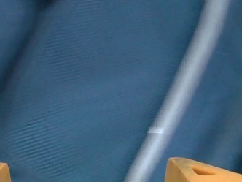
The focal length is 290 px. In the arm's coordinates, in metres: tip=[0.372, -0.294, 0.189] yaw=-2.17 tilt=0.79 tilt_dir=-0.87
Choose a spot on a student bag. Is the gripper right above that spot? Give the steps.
Student bag: pixel (93, 78)
Going straight down, the gripper lands at: (45, 164)
Error right in the image ≈ 0.031 m
Error up in the image ≈ 0.059 m
Image right, in the arm's axes = (cos(yaw), sin(yaw)) = (cos(-2.17), sin(-2.17)) = (-0.564, -0.826)
Image up, in the arm's axes = (-sin(yaw), cos(yaw)) = (0.826, -0.564)
Move = error right × image right + error up × image up = 0.031 × (-0.564, -0.826) + 0.059 × (0.826, -0.564) = (0.031, -0.059) m
New position = tip + move = (0.372, -0.294) + (0.031, -0.059) = (0.403, -0.353) m
Distance to move = √(0.031² + (-0.059)²) = 0.067 m
Lined up (within 0.02 m)? 0.067 ≥ 0.02, so no
